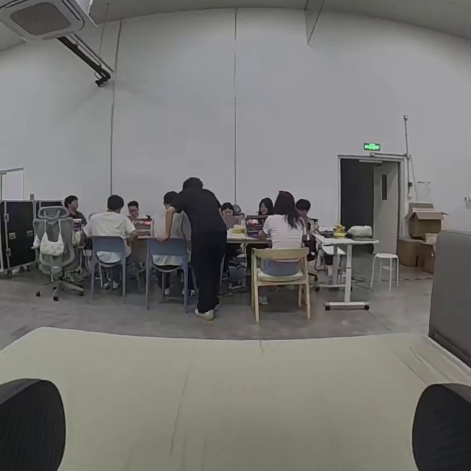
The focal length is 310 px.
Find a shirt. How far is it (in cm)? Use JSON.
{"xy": [199, 205], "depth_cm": 306.3}
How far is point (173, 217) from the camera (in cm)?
321.7
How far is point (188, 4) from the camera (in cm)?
542.0
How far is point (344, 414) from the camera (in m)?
0.81
